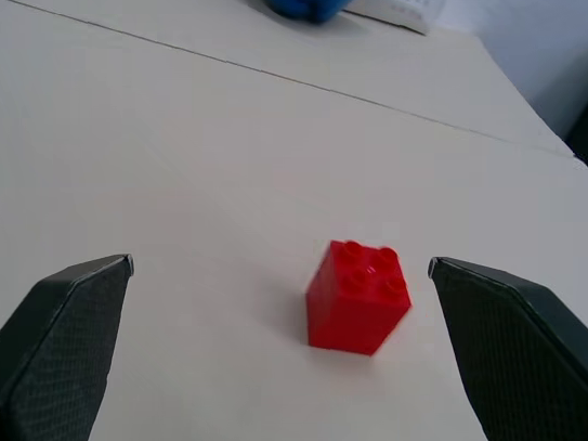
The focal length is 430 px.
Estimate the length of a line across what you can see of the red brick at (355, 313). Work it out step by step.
Actual span ~ 4.6 cm
Opposite edges: (350, 351), (366, 246)
Span in pixels = sqrt((366 - 350)**2 + (351 - 246)**2) = 106 px
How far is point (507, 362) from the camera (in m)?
0.071
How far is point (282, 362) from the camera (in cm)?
17.6
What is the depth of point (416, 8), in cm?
61.0
